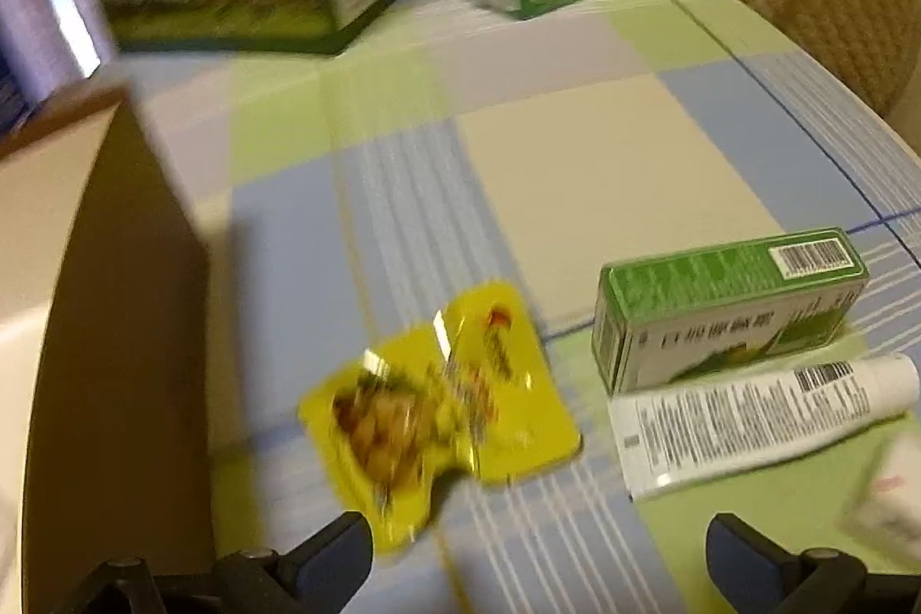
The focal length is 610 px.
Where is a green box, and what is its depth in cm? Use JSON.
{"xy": [717, 308], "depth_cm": 21.9}
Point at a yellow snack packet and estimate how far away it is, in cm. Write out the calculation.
Pixel: (454, 392)
Opposite edges: (327, 473), (545, 360)
Apparent size = sqrt((545 - 327)^2 + (473 - 360)^2) = 246 px
Physical size ≈ 10.2 cm
Distance = focal length * physical size / apparent size = 610 * 10.2 / 246 = 25.3 cm
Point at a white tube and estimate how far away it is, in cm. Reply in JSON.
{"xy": [708, 429], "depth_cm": 24.6}
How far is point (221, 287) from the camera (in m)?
0.284
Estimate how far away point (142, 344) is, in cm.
19.4
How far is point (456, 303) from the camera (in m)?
0.251
